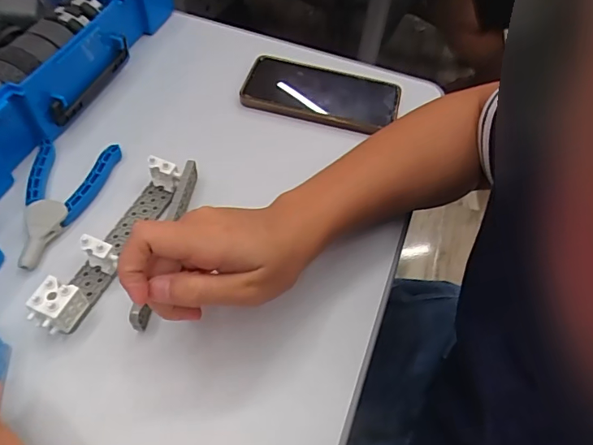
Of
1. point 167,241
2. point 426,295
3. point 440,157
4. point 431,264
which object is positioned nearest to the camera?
point 167,241

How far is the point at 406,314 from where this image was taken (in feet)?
1.583

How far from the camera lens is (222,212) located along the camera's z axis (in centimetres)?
28.0

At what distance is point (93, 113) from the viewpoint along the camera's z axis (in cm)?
45.3

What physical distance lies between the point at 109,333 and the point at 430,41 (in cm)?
145.3

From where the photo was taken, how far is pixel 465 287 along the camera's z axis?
0.366 meters

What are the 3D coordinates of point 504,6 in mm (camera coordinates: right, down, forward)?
(394, -411, 894)

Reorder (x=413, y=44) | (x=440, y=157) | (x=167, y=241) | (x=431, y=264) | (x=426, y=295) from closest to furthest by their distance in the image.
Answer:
(x=167, y=241)
(x=440, y=157)
(x=426, y=295)
(x=431, y=264)
(x=413, y=44)

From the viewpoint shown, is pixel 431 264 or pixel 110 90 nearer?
pixel 110 90

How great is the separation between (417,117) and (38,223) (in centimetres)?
31.5

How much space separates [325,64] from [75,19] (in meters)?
0.248

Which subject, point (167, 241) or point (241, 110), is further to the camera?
point (241, 110)

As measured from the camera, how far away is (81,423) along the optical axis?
0.289 meters

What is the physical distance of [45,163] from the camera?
1.307 ft

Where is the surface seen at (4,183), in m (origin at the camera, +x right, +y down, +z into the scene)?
(-0.247, -0.033, 0.387)

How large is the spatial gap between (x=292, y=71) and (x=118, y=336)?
0.310 m

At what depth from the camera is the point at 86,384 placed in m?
0.304

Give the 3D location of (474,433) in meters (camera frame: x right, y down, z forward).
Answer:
(0.113, 0.134, 0.294)

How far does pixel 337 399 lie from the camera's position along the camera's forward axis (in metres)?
0.314

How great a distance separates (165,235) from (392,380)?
294 millimetres

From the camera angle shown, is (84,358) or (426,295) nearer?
(84,358)

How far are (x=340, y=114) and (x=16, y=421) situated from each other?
0.367 meters

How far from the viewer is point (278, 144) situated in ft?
1.592
